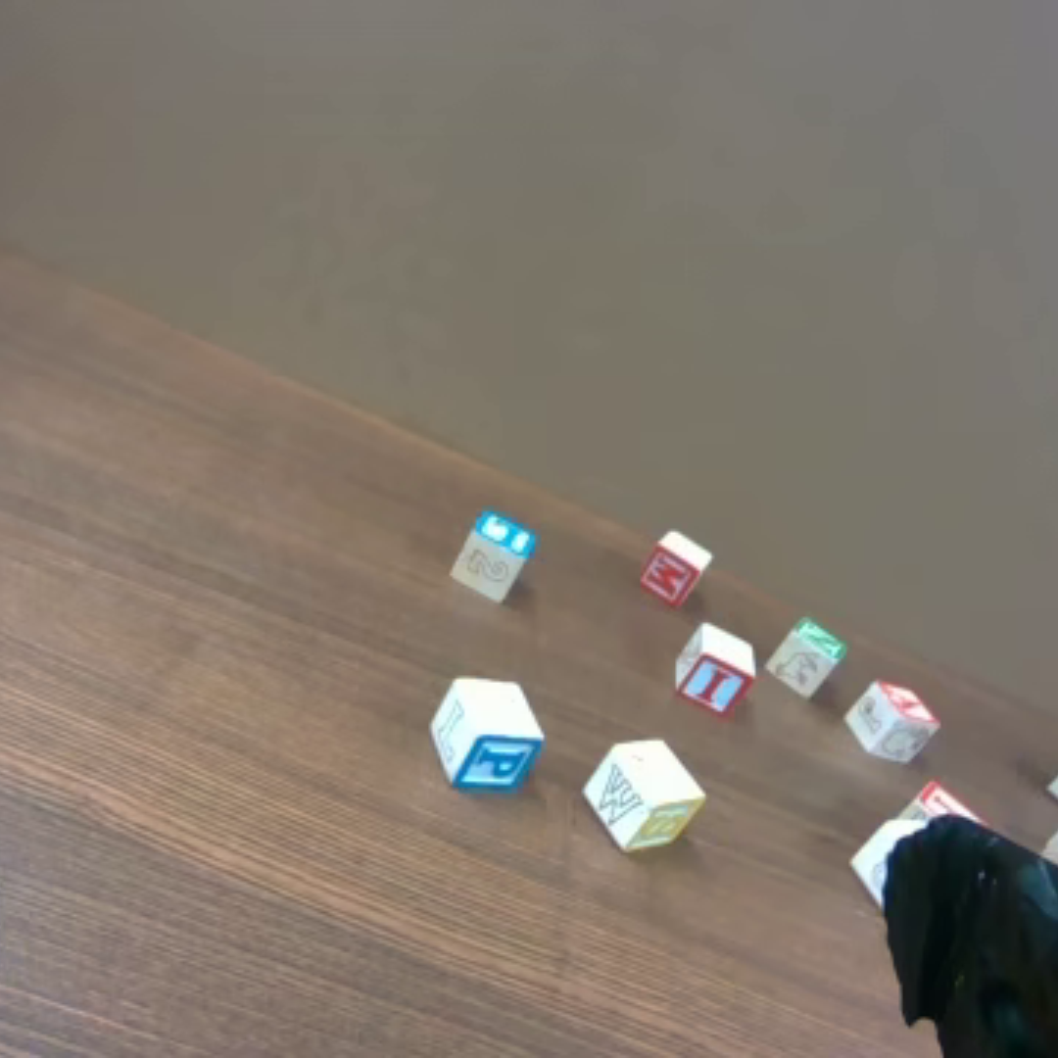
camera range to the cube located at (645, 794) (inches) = 14
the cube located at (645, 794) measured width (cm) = 4
